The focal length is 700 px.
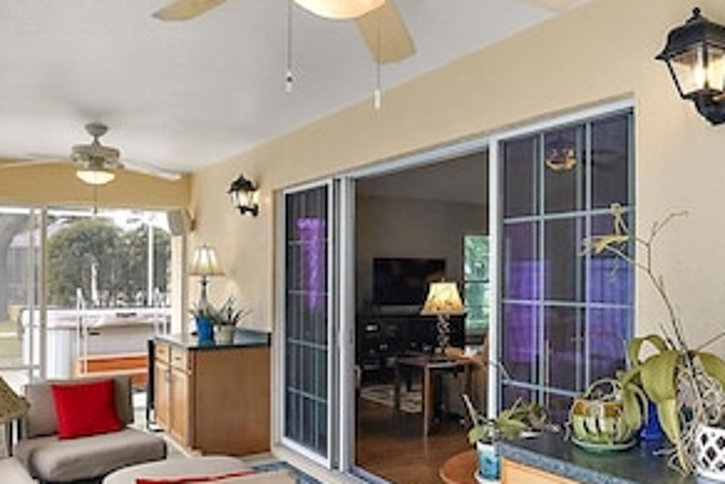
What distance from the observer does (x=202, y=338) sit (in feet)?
20.1

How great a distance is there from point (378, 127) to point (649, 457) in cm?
288

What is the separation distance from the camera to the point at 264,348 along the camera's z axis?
19.7 ft

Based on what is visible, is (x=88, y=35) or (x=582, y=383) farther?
(x=88, y=35)

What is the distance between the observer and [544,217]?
318 centimetres

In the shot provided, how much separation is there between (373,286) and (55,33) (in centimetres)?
475

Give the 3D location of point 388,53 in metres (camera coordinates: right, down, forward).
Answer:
(0.12, -0.69, 2.72)

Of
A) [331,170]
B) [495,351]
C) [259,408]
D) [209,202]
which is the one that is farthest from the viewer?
[209,202]

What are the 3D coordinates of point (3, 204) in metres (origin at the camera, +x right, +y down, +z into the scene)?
(-3.41, -0.31, 7.53)

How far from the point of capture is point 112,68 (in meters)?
4.26

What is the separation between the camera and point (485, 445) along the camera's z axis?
267 cm

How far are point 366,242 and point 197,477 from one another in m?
5.45

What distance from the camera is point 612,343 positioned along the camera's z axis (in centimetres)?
279

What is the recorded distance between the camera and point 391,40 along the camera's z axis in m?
2.57

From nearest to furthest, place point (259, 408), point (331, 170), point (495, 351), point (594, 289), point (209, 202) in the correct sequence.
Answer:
point (594, 289) < point (495, 351) < point (331, 170) < point (259, 408) < point (209, 202)

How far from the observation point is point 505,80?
3357mm

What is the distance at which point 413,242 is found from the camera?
8.42m

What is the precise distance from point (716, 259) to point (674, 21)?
0.89 m

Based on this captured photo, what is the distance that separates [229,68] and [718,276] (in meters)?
2.90

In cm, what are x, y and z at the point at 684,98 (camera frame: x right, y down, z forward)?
(112, -49, 235)

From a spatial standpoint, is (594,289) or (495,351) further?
(495,351)

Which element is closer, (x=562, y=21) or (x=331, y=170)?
(x=562, y=21)

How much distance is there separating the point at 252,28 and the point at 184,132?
2.61 meters
